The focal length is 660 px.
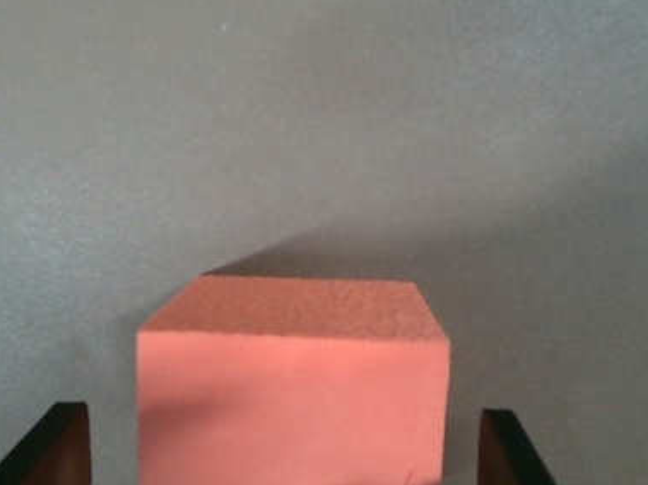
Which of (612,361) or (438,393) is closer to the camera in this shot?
(438,393)

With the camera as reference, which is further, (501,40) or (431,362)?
(501,40)

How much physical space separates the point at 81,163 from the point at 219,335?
83 millimetres

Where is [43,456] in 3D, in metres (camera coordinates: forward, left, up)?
(0.131, 0.054, -0.041)

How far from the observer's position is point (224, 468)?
0.131 metres

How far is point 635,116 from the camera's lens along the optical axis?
17.8 cm

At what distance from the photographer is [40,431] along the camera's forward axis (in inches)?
5.43

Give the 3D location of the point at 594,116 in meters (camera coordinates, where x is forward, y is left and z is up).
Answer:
(0.178, -0.074, 0.034)

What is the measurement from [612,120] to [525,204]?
3.3 centimetres

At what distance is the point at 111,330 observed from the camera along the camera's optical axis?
18.9 centimetres

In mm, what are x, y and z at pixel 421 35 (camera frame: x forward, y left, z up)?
(176, -26, 56)

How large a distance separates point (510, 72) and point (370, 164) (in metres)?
0.046

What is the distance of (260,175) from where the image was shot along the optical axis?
182 mm

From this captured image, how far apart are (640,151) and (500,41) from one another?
4.9cm

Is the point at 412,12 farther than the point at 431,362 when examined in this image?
Yes

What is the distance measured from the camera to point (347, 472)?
131 millimetres

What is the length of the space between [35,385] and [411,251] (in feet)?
0.373

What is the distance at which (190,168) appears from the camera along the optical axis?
182mm

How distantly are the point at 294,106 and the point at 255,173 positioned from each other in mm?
21

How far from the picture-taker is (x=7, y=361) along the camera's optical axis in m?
0.191

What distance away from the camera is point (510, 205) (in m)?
0.182
